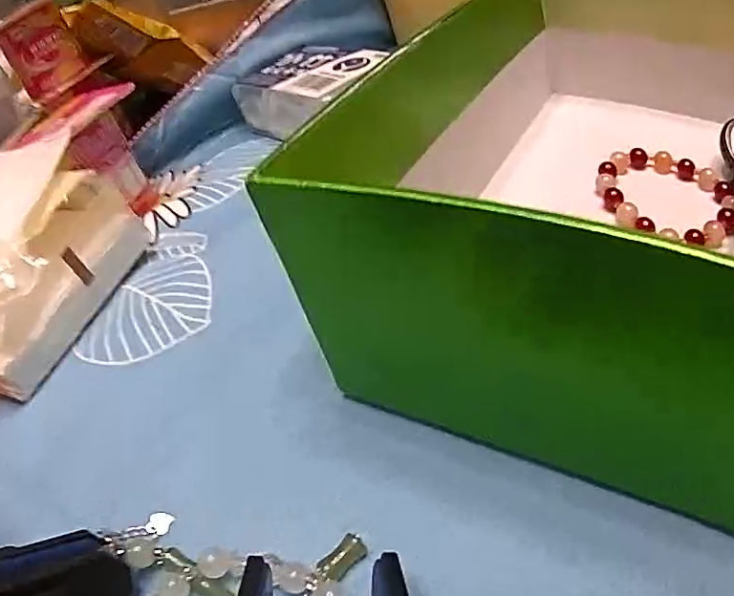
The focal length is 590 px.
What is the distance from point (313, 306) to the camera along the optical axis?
0.466 feet

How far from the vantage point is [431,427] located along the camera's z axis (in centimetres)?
15.4

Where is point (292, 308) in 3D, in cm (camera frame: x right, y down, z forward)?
(-2.5, 0.3, 20.2)

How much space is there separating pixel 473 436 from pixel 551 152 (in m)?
0.144

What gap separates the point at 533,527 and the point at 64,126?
0.265 m

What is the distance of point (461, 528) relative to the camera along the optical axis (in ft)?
0.425

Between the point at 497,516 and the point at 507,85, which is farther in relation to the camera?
the point at 507,85

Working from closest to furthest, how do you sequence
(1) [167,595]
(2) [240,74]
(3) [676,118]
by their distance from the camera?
1. (1) [167,595]
2. (3) [676,118]
3. (2) [240,74]

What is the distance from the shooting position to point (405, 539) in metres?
0.131

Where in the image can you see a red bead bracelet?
(659, 166)

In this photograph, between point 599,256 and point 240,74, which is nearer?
point 599,256

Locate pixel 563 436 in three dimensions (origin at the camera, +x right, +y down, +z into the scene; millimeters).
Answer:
(44, 29, 123)

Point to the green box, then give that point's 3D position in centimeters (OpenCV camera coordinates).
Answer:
[669,376], at (5.3, 1.1, 9.3)

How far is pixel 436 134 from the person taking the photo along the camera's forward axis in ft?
0.611

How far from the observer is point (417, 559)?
0.415 ft

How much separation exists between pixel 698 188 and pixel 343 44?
0.237 m

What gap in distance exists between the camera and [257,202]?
0.409 feet

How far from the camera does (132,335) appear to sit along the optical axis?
0.212 metres

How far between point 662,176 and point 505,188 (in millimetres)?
65
